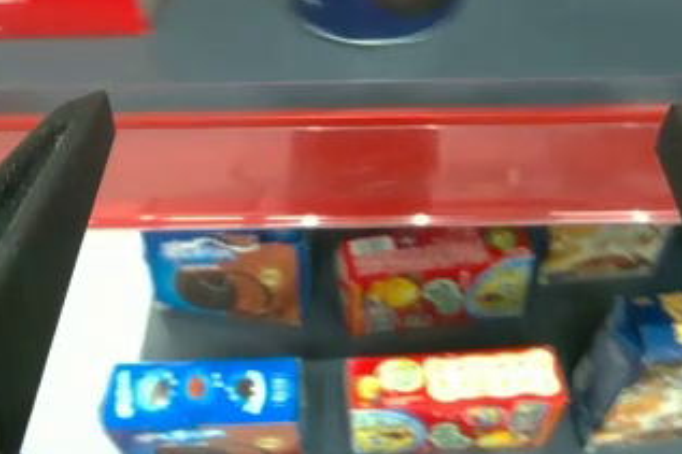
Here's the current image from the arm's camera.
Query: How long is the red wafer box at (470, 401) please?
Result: Somewhere around 0.145 m.
